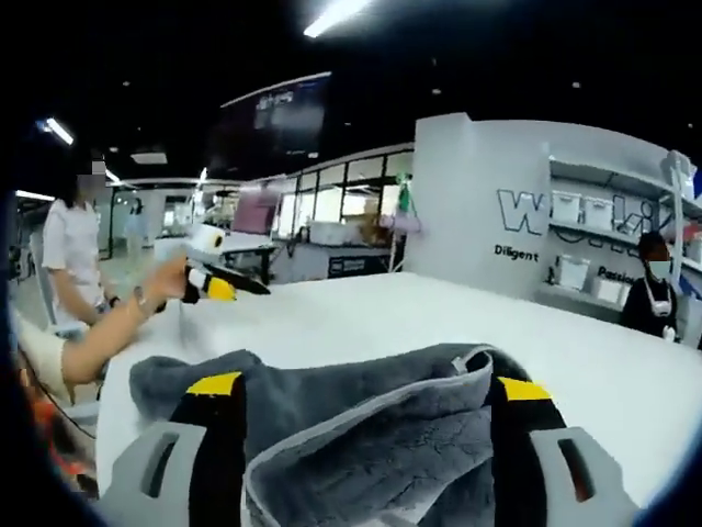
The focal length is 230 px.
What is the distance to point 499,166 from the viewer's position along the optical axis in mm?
2116

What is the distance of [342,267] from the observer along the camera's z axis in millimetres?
2478

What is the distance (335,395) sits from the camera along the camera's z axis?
22.2 centimetres

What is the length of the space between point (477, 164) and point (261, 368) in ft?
9.41

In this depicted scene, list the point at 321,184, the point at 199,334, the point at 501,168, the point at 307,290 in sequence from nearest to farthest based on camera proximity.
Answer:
the point at 199,334 → the point at 307,290 → the point at 501,168 → the point at 321,184

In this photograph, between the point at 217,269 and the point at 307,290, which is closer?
the point at 217,269

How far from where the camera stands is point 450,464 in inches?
4.17

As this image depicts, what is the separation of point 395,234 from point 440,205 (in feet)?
2.28

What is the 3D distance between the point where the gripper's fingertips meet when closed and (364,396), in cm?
12.0

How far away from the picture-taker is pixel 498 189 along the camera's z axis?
2.18 m

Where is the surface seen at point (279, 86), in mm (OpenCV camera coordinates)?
(-323, -713, 619)

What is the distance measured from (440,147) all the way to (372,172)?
5.901ft

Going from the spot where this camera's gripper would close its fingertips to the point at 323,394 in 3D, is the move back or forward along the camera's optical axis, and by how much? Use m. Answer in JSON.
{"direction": "forward", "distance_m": 0.092}

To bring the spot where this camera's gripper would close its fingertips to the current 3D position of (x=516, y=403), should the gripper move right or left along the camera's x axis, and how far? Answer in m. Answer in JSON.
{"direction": "right", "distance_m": 0.050}

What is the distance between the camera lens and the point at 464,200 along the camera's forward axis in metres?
2.45

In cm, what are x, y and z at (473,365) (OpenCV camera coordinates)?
(9.7, 8.1, 18.2)

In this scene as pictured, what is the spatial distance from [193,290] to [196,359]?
130mm

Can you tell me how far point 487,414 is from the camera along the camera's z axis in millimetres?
141

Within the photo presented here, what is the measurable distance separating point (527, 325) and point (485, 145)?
2.54 m

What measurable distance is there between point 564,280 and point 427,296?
1.71m

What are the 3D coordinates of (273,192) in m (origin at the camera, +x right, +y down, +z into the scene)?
(-0.320, -0.288, 0.739)

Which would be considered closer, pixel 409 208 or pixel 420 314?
pixel 420 314

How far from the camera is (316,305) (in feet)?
1.88

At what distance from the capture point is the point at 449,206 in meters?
2.56

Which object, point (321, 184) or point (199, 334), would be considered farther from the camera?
point (321, 184)

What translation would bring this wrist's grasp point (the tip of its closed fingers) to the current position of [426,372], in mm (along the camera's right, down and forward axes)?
(47, 37, 73)

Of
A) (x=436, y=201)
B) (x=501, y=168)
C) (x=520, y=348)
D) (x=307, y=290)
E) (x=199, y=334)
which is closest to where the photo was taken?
(x=199, y=334)
